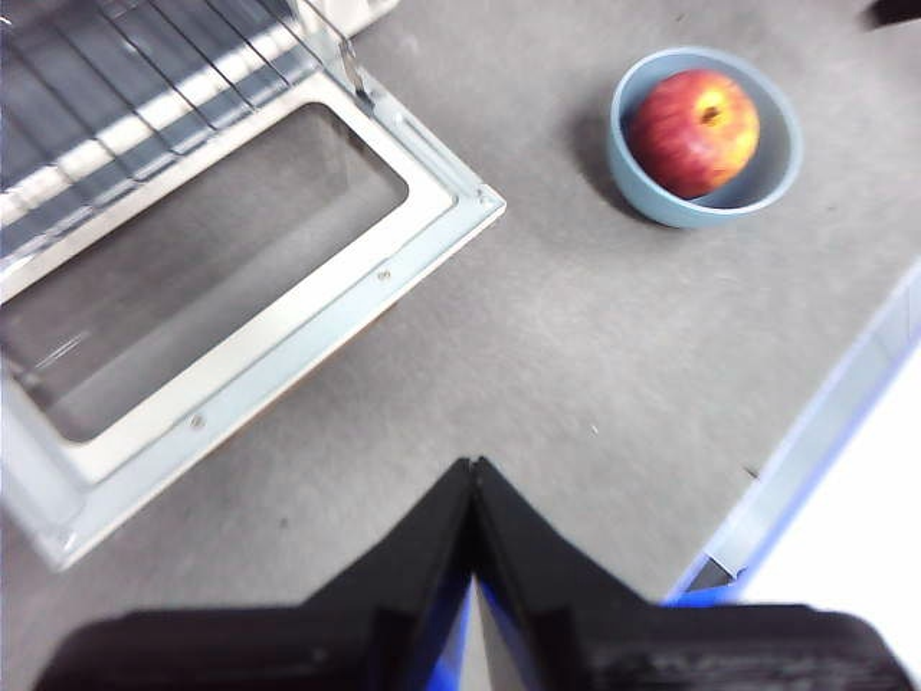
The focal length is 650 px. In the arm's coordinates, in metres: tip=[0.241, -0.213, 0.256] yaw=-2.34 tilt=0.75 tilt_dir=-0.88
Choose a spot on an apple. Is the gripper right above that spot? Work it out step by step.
Apple: at (692, 136)
Spot straight below the gripper: (427, 574)
Gap right in the picture ≈ 0.149 m
Gap up in the picture ≈ 0.242 m
Picture right, in the arm's axes = (cos(yaw), sin(yaw)) = (cos(-2.34), sin(-2.34)) = (-0.696, -0.718)
Picture up, in the arm's axes = (-sin(yaw), cos(yaw)) = (0.718, -0.696)
Move = gap right × picture right + gap up × picture up = 0.149 × (-0.696, -0.718) + 0.242 × (0.718, -0.696) = (0.070, -0.275) m
Goal = tip + move = (0.241, -0.213) + (0.070, -0.275) = (0.311, -0.488) m
Distance to move = √(0.070² + (-0.275)²) = 0.284 m
Lined up (within 0.02 m)? 0.284 ≥ 0.02, so no
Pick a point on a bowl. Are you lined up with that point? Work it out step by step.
Bowl: at (772, 169)
Spot straight below the gripper: (427, 574)
Gap right in the picture ≈ 0.208 m
Gap up in the picture ≈ 0.238 m
Picture right, in the arm's axes = (cos(yaw), sin(yaw)) = (cos(-2.34), sin(-2.34)) = (-0.696, -0.718)
Picture up, in the arm's axes = (-sin(yaw), cos(yaw)) = (0.718, -0.696)
Move = gap right × picture right + gap up × picture up = 0.208 × (-0.696, -0.718) + 0.238 × (0.718, -0.696) = (0.026, -0.315) m
Goal = tip + move = (0.241, -0.213) + (0.026, -0.315) = (0.267, -0.528) m
Distance to move = √(0.026² + (-0.315)²) = 0.316 m
Lined up (within 0.02 m)? 0.316 ≥ 0.02, so no
